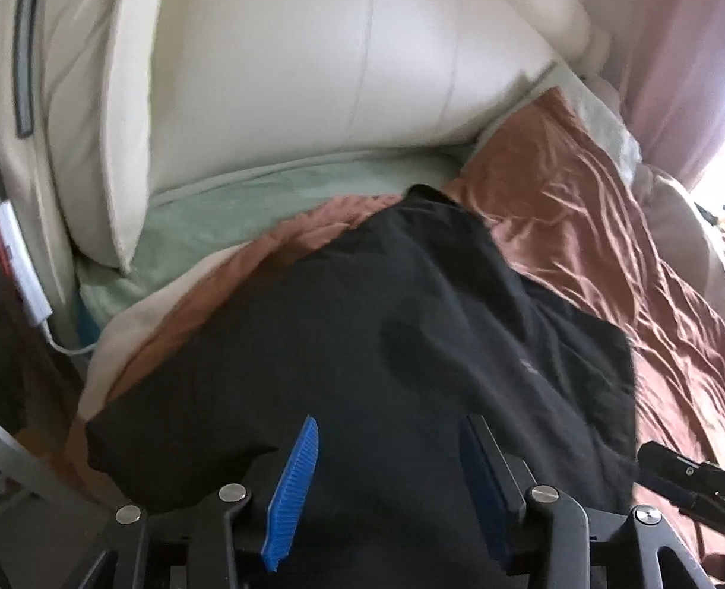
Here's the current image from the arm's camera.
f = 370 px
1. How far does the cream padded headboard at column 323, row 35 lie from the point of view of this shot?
roughly 31.5 centimeters
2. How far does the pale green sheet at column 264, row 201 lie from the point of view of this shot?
roughly 41.2 centimeters
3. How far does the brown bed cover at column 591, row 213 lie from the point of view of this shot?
roughly 58.3 centimeters
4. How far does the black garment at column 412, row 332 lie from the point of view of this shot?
roughly 18.9 centimeters
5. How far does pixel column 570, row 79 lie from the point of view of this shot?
roughly 78.1 centimeters
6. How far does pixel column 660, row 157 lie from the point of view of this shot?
roughly 104.1 centimeters
